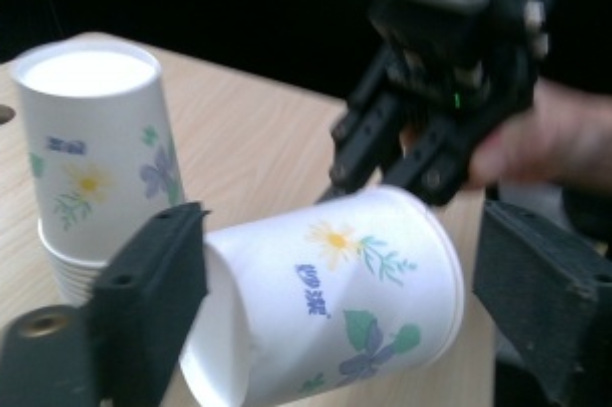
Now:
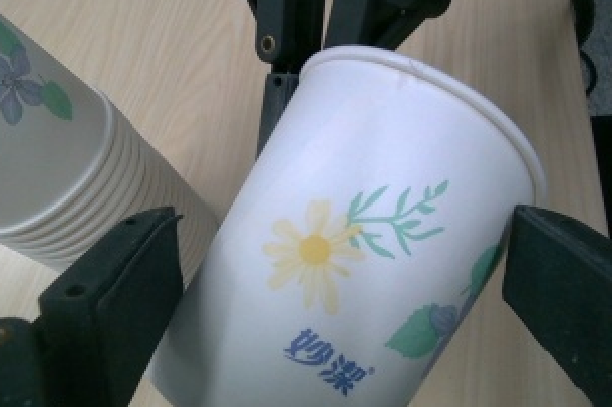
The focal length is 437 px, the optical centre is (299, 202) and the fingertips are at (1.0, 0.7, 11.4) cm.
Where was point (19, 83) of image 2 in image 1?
[164, 174]
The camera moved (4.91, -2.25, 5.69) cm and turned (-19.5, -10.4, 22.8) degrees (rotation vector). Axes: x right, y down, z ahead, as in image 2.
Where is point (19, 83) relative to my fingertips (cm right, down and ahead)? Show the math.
Same point in image 1: (164, 174)
Lens distortion: small
Without the rotation = (164, 174) rotated by (19.5, 10.4, -22.8) degrees = (210, 66)
Shift in x = 210 − 19 = 191 px
Pixels from centre = 210 − 299 = -89 px
Depth = (focal length × move right − pixels from centre × move ahead) / shift = (437 × 4.91 − (-89) × 5.69) / 191 = (2145.67 − (-506.41)) / 191 = 2652.08 / 191 = 13.9 cm
Right of the camera = (x − centre x) × depth / focal length = (19 − 299) × 13.9 / 437 = -8.9 cm
Down from the camera = (y − centre y) × depth / focal length = (83 − 202) × 13.9 / 437 = -3.8 cm
From the fingertips = (right, down, depth) − fingertips = (-8.9, -3.8, 13.9) − (1.0, 0.7, 11.4) = (-9.9, -4.5, 2.5) cm
Between the fingers? no
